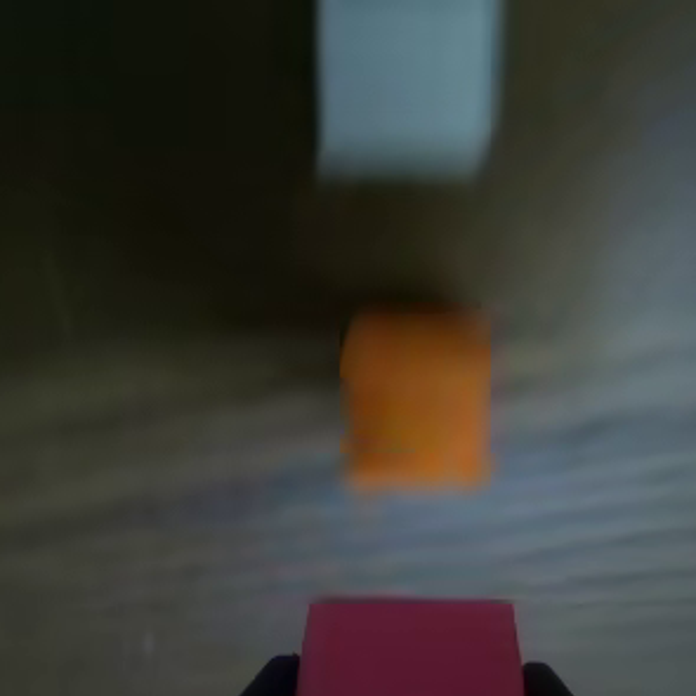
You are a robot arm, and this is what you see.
**Wider than 2.1 in? I mean the small orange cube.**
No.

